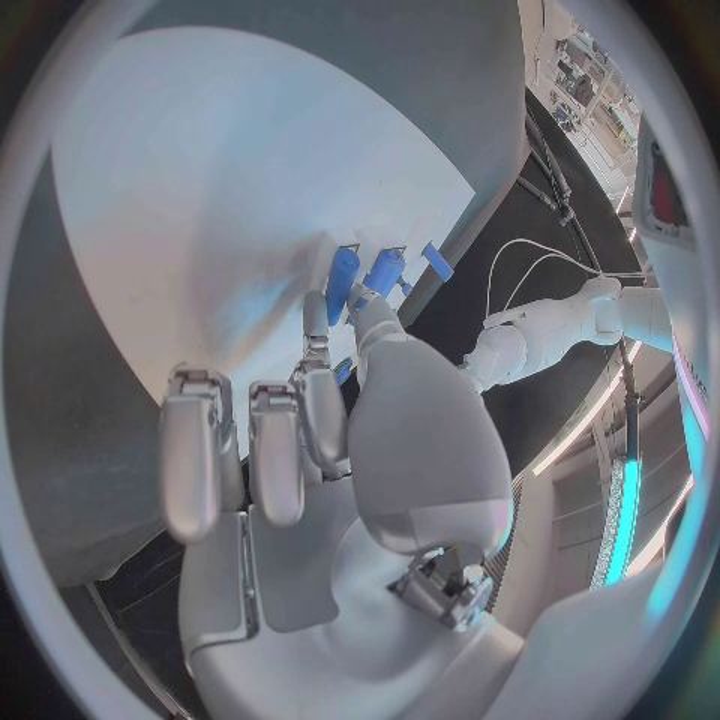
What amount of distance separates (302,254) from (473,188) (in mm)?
275

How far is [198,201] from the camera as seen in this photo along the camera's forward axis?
49mm

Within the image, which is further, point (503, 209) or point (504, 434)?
point (504, 434)

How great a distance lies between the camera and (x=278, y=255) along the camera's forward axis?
95 millimetres

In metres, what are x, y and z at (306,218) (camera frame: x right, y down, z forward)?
(-0.023, -0.056, 0.091)

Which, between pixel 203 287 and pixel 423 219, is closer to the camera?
pixel 203 287

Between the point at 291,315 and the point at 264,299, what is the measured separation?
0.034 meters

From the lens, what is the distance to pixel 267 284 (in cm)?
10.3

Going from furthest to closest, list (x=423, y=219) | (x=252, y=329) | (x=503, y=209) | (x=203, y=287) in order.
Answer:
(x=503, y=209) → (x=423, y=219) → (x=252, y=329) → (x=203, y=287)

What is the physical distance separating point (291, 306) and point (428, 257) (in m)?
0.180

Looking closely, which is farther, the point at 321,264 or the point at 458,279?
the point at 458,279

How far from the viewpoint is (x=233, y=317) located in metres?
0.099

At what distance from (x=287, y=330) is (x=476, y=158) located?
0.256 meters

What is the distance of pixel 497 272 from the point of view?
1.901ft

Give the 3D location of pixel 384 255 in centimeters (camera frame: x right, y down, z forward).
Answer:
(2.2, -5.8, 13.3)

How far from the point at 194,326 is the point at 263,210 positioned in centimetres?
5.5

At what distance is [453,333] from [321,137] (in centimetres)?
83.6

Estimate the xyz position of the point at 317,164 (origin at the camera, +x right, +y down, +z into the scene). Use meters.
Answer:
(-0.015, -0.068, 0.072)

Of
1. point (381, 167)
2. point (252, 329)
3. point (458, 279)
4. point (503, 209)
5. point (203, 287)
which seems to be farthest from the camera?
point (458, 279)

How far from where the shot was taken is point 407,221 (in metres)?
0.165

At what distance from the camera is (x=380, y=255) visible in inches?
5.31

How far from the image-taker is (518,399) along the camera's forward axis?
0.808m

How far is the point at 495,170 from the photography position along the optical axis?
23.3 cm
